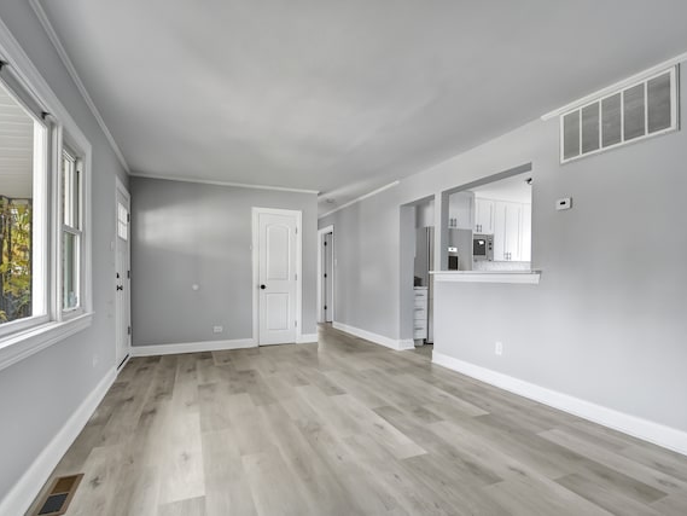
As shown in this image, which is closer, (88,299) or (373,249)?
(88,299)

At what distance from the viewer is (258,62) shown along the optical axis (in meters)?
2.35

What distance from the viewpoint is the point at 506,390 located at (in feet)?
11.4

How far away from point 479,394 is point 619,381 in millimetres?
1108

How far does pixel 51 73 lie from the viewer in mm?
2059

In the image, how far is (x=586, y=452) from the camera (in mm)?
2308

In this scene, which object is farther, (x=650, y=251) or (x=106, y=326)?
(x=106, y=326)

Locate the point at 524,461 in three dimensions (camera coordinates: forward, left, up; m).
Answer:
(2.19, -1.10, -1.23)

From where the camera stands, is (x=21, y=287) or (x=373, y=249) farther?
(x=373, y=249)

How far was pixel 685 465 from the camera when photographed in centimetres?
216

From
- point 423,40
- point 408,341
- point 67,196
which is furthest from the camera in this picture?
point 408,341

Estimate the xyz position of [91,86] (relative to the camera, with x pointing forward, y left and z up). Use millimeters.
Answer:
(2634, 1891, 1284)

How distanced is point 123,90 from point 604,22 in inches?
126

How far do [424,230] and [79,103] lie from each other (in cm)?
487

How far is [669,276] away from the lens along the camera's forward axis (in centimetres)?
241

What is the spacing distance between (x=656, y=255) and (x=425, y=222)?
345 centimetres

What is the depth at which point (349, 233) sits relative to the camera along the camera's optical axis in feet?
22.4

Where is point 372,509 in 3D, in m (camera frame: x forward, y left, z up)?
(1.74, -0.14, -1.22)

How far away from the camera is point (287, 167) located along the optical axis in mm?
4659

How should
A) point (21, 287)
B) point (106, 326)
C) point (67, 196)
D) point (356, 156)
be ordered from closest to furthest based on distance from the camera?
point (21, 287)
point (67, 196)
point (106, 326)
point (356, 156)

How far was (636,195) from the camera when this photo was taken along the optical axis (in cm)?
258

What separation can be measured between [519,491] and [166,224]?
4.97 m

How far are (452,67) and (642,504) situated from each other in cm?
270
